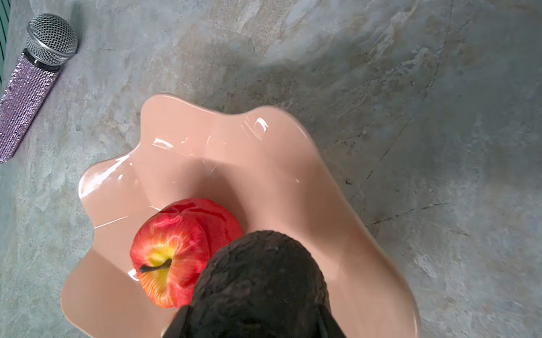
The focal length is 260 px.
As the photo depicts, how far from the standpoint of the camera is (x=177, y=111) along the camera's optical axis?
0.174 m

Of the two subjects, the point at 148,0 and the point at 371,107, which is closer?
the point at 371,107

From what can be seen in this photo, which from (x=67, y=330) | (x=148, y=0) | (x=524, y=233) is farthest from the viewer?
(x=67, y=330)

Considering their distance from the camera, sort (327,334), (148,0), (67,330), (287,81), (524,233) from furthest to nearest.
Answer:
(67,330), (148,0), (287,81), (524,233), (327,334)

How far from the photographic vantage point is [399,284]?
0.112 m

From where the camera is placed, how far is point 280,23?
0.705 ft

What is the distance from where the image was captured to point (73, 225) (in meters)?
0.316

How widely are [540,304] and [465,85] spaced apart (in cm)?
11.7

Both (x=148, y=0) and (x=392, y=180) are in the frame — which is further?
(x=148, y=0)

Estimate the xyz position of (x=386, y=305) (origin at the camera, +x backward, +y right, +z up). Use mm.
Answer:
(-118, 50, -56)

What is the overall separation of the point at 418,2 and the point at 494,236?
0.141m

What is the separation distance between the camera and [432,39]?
0.172 m

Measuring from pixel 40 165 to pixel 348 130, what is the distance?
0.425 meters

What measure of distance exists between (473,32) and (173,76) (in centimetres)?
23.7

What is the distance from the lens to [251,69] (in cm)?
22.3

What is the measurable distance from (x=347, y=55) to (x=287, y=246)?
148 mm

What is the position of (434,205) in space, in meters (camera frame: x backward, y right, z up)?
(-0.167, 0.098, -0.021)

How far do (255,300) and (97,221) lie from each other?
20.1 centimetres

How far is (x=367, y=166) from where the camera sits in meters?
0.183

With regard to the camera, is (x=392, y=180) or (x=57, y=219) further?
(x=57, y=219)

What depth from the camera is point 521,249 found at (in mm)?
150

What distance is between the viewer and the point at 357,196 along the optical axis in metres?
0.184

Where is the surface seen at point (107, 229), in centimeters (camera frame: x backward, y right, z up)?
(-21.9, -14.3, -5.0)
